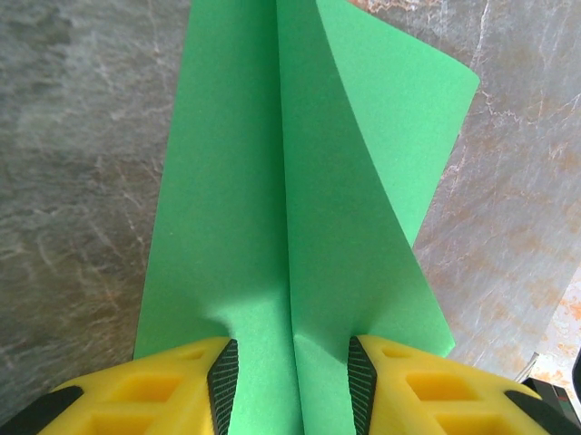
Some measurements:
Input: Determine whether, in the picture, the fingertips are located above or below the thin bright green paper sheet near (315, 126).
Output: The fingertips appear below the thin bright green paper sheet near (315, 126) in the picture.
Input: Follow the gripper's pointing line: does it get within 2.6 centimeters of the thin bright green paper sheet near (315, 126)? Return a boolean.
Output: False
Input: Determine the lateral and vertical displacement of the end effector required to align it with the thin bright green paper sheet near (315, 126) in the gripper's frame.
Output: Shift 0.5 centimeters right and 5.7 centimeters up.
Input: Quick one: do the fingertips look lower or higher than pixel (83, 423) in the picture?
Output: In the picture, the fingertips appear higher than pixel (83, 423).
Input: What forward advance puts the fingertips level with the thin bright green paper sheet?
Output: About 0.5 centimeters, forward only.
